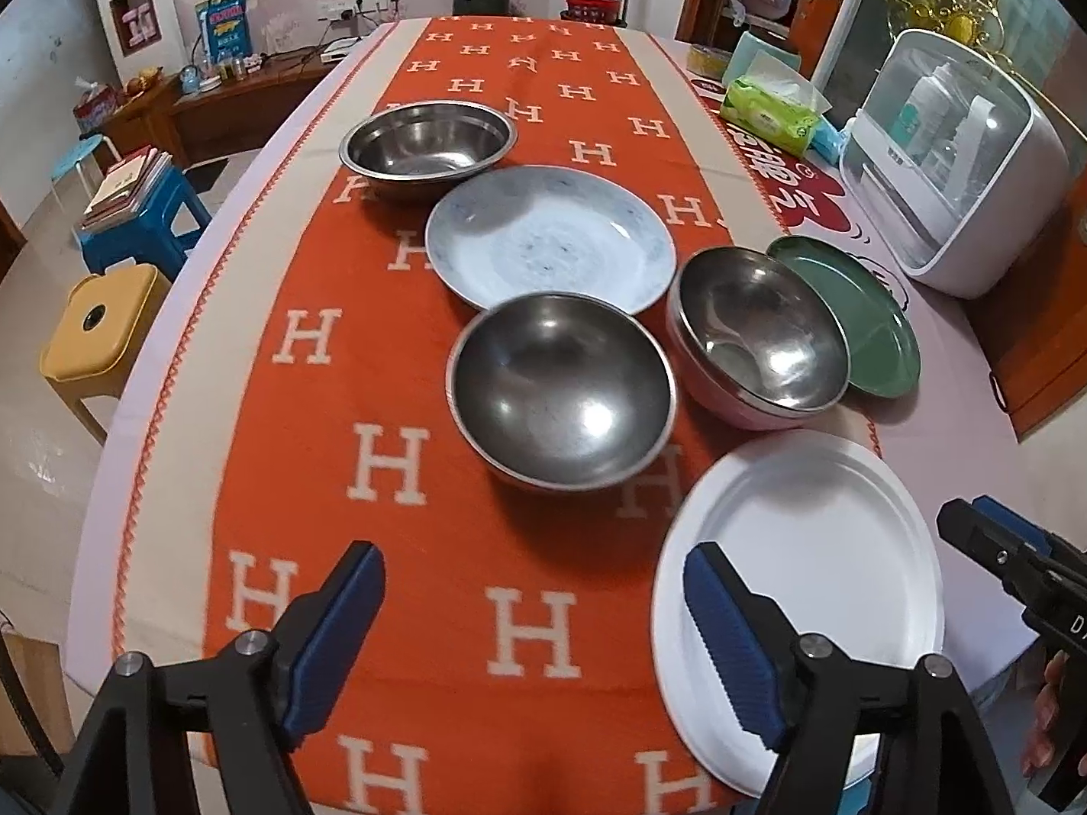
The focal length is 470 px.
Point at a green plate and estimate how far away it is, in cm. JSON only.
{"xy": [885, 362], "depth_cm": 32.2}
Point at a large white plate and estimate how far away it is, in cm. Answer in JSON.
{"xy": [517, 231], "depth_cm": 34.1}
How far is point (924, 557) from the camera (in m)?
0.229
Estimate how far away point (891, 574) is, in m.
0.236
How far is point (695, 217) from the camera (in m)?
0.383
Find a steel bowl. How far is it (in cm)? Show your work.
Position in the image: (559, 386)
Opposite edges: (446, 392), (675, 392)
Apparent size = 675 - 446 = 229 px
Physical size ≈ 11.1 cm
Depth = focal length × physical size / apparent size = 470 × 11.1 / 229 = 22.8 cm
